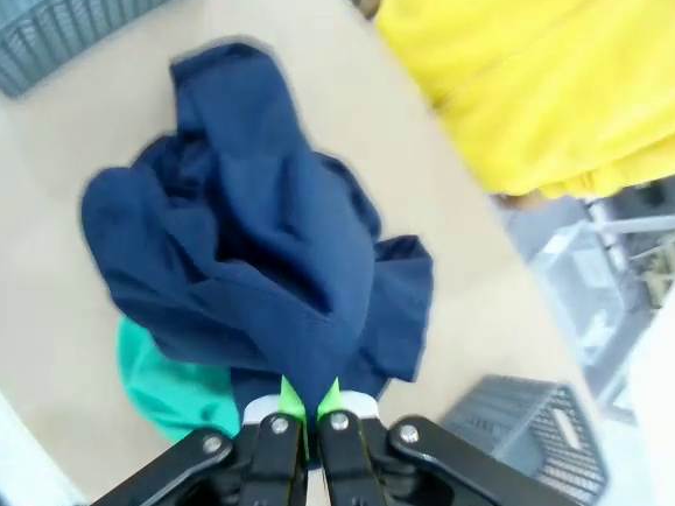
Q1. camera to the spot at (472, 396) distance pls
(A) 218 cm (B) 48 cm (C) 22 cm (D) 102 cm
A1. (B)

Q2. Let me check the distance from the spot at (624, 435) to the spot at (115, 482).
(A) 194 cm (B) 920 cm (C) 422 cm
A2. (A)

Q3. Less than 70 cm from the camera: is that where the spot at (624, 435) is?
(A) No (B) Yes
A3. (A)

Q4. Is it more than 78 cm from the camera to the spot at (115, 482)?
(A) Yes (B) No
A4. (B)

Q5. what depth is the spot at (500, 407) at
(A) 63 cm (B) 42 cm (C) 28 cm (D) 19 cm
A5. (B)

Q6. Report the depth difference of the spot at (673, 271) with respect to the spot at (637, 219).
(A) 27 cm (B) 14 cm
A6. (A)

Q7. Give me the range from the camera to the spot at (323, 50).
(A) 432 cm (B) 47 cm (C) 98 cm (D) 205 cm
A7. (B)

